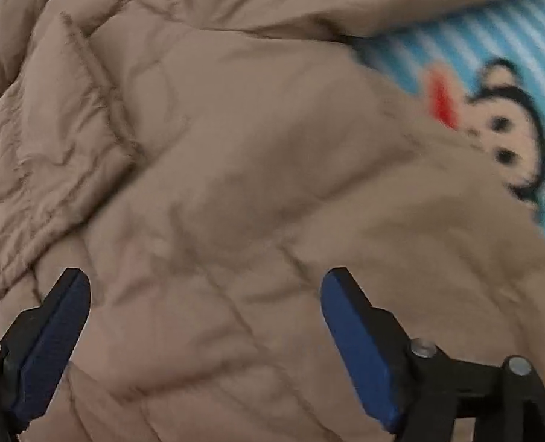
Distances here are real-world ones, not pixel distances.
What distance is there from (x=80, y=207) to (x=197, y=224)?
73mm

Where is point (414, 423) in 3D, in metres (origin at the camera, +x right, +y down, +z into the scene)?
(0.028, 0.038, 0.059)

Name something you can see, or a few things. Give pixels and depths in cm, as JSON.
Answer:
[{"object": "tan quilted puffer jacket", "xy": [243, 128], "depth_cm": 17.5}]

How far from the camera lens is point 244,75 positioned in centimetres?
17.3

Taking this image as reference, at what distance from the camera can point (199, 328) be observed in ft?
0.621

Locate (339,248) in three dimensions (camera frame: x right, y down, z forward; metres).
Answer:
(0.031, 0.013, 0.170)

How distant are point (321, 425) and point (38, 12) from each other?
0.361m

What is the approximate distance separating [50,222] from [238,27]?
6.40 inches

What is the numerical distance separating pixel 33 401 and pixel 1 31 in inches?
12.81

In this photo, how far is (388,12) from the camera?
161 millimetres

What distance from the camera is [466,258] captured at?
0.150 metres

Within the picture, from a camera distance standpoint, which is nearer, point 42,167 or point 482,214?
point 482,214

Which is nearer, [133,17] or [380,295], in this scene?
[380,295]

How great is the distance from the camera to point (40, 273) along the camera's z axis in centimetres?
21.1

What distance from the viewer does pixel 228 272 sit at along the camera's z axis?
186 mm

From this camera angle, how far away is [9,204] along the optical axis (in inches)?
8.46

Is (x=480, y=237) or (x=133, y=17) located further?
(x=133, y=17)

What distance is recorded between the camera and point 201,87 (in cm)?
17.7
